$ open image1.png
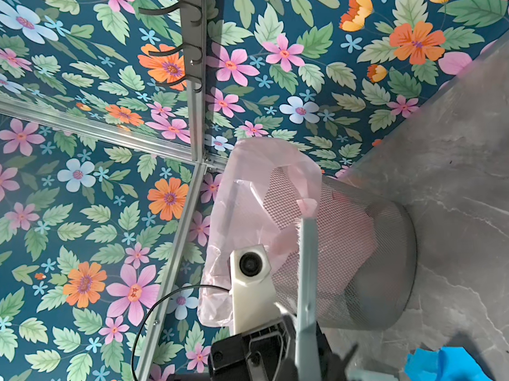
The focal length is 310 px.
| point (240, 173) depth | 14.7 inches |
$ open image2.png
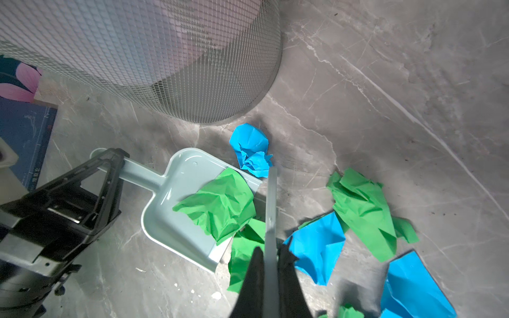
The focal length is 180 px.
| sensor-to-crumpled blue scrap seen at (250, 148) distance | 9.1 inches |
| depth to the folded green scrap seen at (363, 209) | 7.4 inches |
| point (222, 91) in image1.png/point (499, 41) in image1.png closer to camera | point (499, 41) in image1.png |
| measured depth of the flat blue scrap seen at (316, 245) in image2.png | 8.4 inches |
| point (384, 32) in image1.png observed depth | 16.9 inches |
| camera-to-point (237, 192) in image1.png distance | 14.5 inches |
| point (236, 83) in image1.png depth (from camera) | 24.7 inches |
